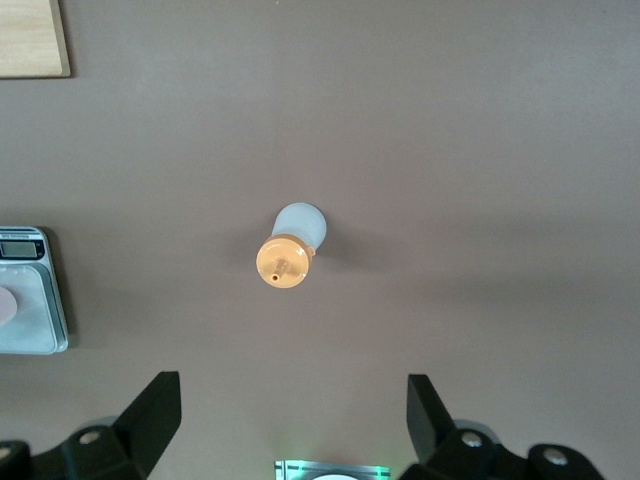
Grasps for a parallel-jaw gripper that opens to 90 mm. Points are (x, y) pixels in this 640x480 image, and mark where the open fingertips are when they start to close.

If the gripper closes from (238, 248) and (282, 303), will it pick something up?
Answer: No

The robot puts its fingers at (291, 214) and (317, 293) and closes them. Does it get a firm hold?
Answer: No

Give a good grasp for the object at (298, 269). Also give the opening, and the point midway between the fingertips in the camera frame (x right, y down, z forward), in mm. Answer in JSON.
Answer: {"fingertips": [[254, 239], [318, 274]], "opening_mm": 73, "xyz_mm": [-36, 15, 392]}

